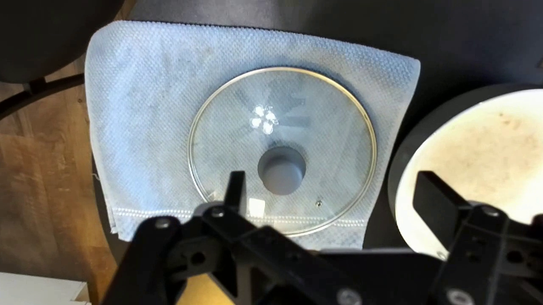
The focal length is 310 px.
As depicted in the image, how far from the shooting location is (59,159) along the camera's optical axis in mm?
1382

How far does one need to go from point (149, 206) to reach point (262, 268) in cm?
43.7

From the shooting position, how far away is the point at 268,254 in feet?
0.28

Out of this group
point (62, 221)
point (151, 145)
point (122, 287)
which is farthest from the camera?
point (62, 221)

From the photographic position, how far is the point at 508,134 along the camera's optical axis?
417mm

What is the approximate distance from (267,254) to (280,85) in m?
0.33

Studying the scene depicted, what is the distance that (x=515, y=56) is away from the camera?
38.1 centimetres

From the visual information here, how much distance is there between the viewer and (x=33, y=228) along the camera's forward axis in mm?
1548

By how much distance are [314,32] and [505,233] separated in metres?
0.32

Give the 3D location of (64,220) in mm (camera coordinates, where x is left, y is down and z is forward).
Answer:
(1019, 331, 1523)

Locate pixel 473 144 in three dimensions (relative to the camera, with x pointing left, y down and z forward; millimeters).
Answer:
(-275, -12, 427)

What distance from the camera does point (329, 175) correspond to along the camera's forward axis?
1.469 ft

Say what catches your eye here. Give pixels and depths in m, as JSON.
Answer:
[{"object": "towel", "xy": [138, 118], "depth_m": 0.420}, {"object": "lid", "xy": [281, 142], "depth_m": 0.429}, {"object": "pan", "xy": [483, 156], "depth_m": 0.434}]

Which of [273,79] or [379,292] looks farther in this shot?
[273,79]

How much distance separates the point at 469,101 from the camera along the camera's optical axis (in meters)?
0.36

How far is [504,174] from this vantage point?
443mm

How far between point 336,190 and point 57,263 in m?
1.79

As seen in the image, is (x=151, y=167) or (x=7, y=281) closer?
(x=151, y=167)
